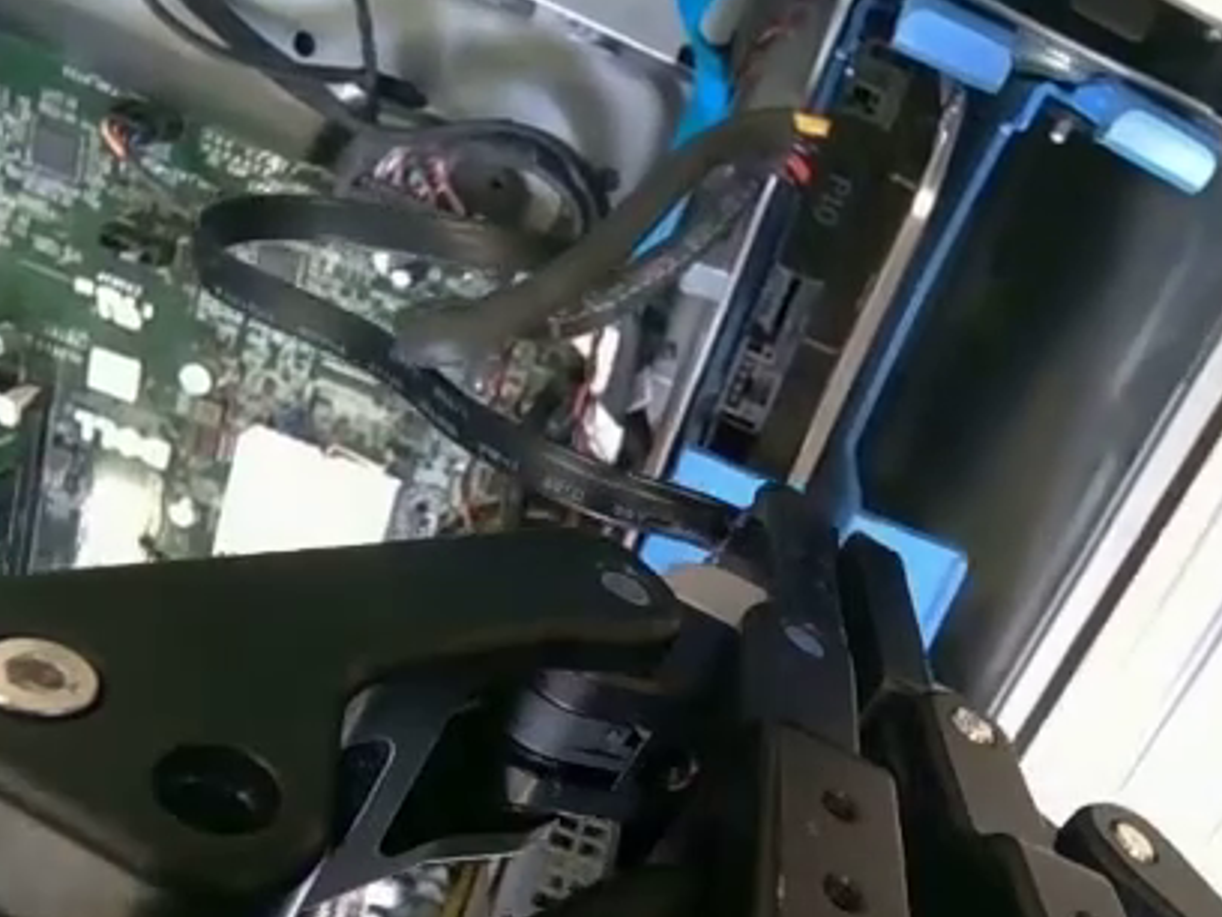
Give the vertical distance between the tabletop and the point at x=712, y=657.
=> 22.9 centimeters
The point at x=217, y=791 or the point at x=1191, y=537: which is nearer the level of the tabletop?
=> the point at x=1191, y=537
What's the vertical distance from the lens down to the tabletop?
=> 33.2 centimeters
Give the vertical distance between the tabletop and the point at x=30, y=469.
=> 1.8 centimeters
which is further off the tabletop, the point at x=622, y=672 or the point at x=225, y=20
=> the point at x=622, y=672
